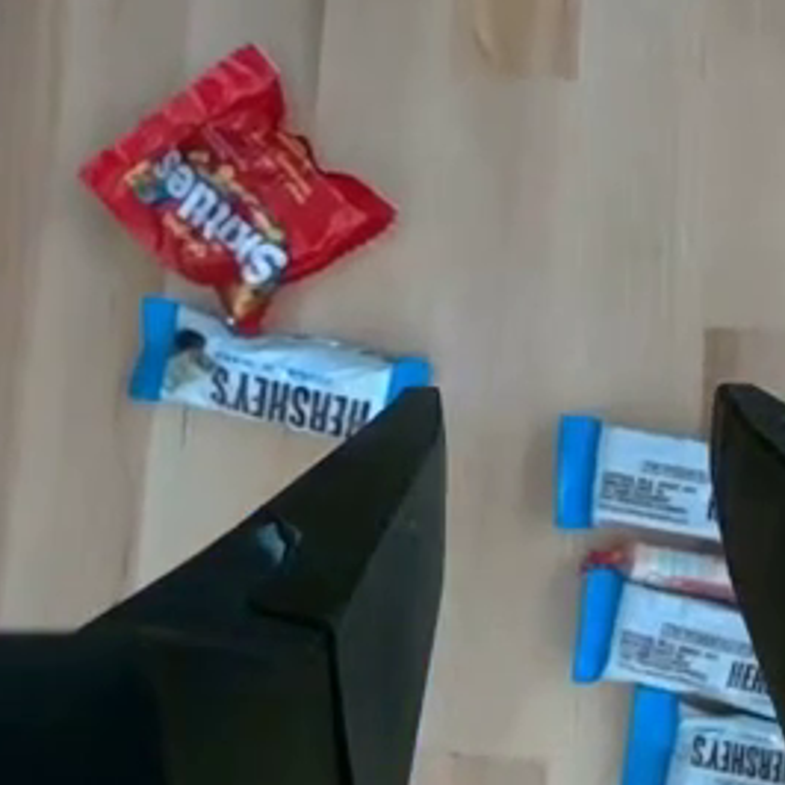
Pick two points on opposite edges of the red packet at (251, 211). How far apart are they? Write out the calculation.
Physical size ~ 7.4 cm
Edge pixels: (164, 106), (305, 276)
Apparent size = sqrt((305 - 164)**2 + (276 - 106)**2) = 221 px
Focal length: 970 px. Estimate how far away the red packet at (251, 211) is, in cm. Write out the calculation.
Distance from the camera = focal length * physical size / apparent size = 970 * 7.4 / 221 = 32.5 cm
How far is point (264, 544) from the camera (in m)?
0.068
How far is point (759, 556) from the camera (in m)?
0.095
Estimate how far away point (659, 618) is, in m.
0.284
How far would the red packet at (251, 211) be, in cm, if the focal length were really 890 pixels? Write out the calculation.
Distance from the camera = focal length * physical size / apparent size = 890 * 7.4 / 221 = 29.8 cm
